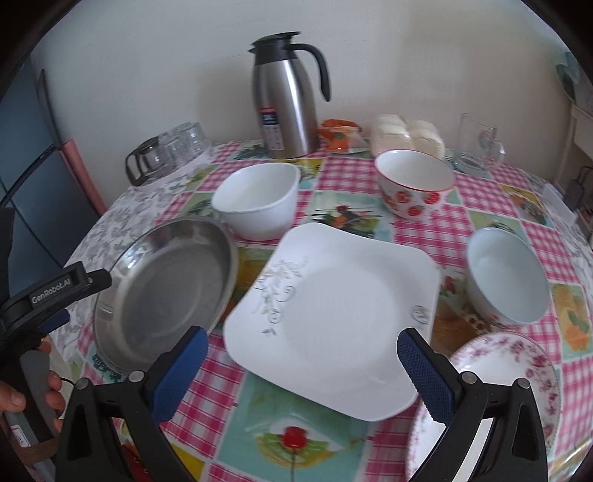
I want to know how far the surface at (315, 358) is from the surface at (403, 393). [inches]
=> 3.2 inches.
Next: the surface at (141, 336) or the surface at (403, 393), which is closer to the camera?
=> The surface at (403, 393).
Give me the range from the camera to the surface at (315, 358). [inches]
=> 7.2 inches.
